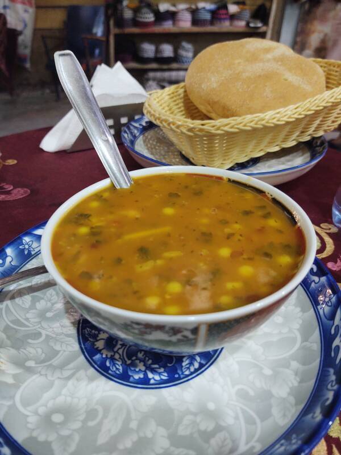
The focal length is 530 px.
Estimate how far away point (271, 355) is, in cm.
30.5
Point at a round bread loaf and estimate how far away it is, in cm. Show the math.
Pixel: (251, 78)
Opposite edges: (185, 81), (324, 74)
Size in the image = √((324 - 185)² + (81 - 74)²) = 139 px
Physical size ≈ 14.0 cm
Depth = focal length × physical size / size in the image = 530 × 14.0 / 139 = 53.4 cm
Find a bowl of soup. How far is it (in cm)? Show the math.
Pixel: (178, 255)
Opposite edges: (44, 259), (314, 252)
Size in the image = √((314 - 44)² + (259 - 252)²) = 270 px
Physical size ≈ 15.5 cm
Depth = focal length × physical size / size in the image = 530 × 15.5 / 270 = 30.4 cm
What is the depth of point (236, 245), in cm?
30.6
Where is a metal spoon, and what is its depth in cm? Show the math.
Pixel: (91, 116)
Opposite edges: (60, 50), (125, 187)
Size in the image = √((125 - 60)² + (187 - 50)²) = 152 px
Physical size ≈ 10.7 cm
Depth = focal length × physical size / size in the image = 530 × 10.7 / 152 = 37.3 cm
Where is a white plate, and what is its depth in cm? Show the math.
Pixel: (259, 168)
Opposite edges: (123, 141), (314, 165)
Size in the image = √((314 - 123)² + (165 - 141)²) = 193 px
Physical size ≈ 18.3 cm
Depth = focal length × physical size / size in the image = 530 × 18.3 / 193 = 50.3 cm
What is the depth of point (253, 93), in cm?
50.4
